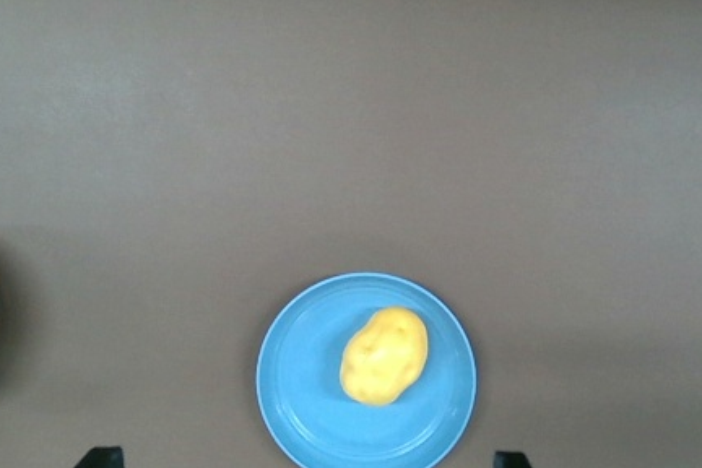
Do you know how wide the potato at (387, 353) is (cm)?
6.5 cm.
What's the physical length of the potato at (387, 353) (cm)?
9.2 cm.
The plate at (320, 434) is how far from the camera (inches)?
23.2 in.
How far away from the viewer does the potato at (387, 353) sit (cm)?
54.2 cm.
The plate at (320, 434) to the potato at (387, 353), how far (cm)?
11.5 cm.
